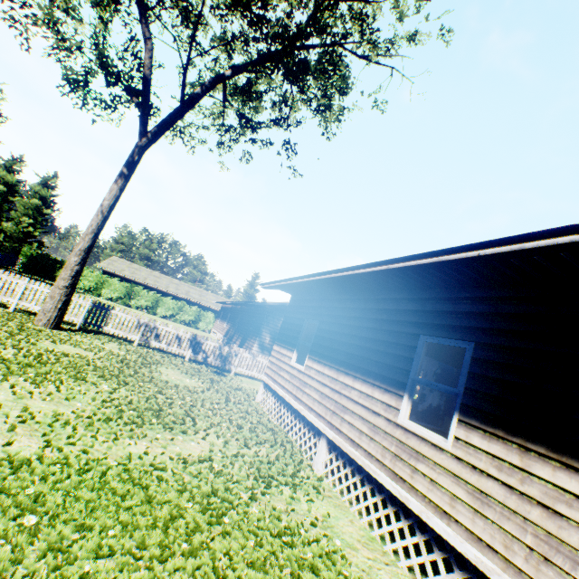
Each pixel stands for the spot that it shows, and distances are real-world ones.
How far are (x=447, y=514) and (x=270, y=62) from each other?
1735 cm

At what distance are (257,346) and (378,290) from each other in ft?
46.6

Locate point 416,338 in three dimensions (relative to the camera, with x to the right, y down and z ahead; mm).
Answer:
(2377, 922, 5414)

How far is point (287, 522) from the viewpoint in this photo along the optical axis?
4.34 m

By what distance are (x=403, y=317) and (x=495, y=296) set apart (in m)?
1.77

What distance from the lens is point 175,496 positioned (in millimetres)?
4004

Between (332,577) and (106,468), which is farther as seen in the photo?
(106,468)

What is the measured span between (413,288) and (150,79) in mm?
13761

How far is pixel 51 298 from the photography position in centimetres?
1111

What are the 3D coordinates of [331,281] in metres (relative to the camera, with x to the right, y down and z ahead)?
(1.12, -0.20, 7.68)

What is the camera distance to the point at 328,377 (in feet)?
24.5

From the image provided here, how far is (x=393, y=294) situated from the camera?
646 cm

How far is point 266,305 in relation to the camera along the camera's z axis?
66.4 feet

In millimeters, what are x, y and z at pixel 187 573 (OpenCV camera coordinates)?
(-1044, 2908, 2969)

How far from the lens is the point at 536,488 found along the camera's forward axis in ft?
10.4

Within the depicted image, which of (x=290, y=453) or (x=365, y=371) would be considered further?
(x=290, y=453)

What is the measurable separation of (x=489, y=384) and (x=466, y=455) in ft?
3.34

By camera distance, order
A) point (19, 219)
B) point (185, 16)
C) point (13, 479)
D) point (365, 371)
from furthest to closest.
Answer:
point (19, 219) > point (185, 16) > point (365, 371) > point (13, 479)

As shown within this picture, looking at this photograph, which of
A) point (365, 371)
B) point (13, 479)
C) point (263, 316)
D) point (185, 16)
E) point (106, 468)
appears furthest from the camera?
point (263, 316)

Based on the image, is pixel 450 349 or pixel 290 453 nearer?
pixel 290 453

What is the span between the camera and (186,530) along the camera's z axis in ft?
11.4

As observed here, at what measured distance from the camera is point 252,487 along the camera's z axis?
4945 mm

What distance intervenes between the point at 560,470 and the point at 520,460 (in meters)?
0.37
